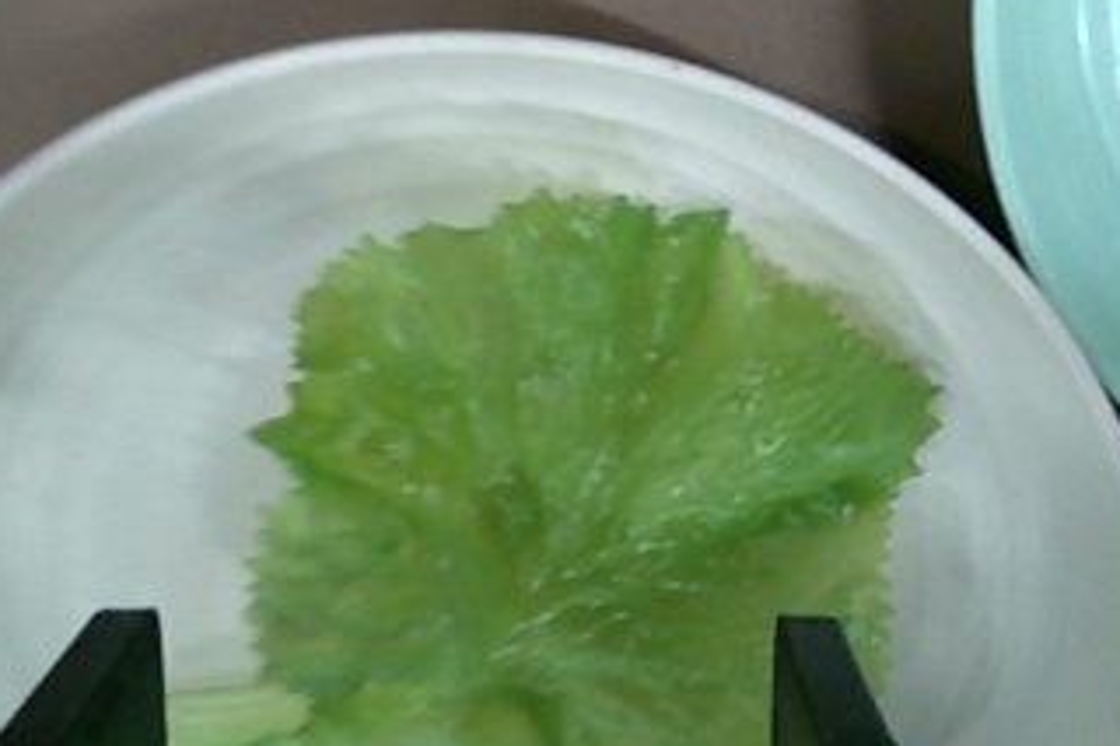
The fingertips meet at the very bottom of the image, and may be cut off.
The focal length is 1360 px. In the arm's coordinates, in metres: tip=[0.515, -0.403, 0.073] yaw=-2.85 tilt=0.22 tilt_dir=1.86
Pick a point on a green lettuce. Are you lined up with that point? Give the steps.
Green lettuce: at (582, 443)
Going straight down, the gripper lands at: (486, 473)
Error right in the picture ≈ 0.016 m
Error up in the picture ≈ 0.005 m
Picture right, in the arm's axes = (cos(yaw), sin(yaw)) = (cos(-2.85), sin(-2.85)) = (-0.958, -0.287)
Picture up, in the arm's axes = (-sin(yaw), cos(yaw)) = (0.287, -0.958)
Move = error right * picture right + error up * picture up = 0.016 * (-0.958, -0.287) + 0.005 * (0.287, -0.958) = (-0.014, -0.009) m
New position = tip + move = (0.515, -0.403) + (-0.014, -0.009) = (0.501, -0.412) m
Length of the move = sqrt((-0.014)^2 + (-0.009)^2) = 0.017 m
Lined up (within 0.02 m)? 0.017 < 0.02, so yes
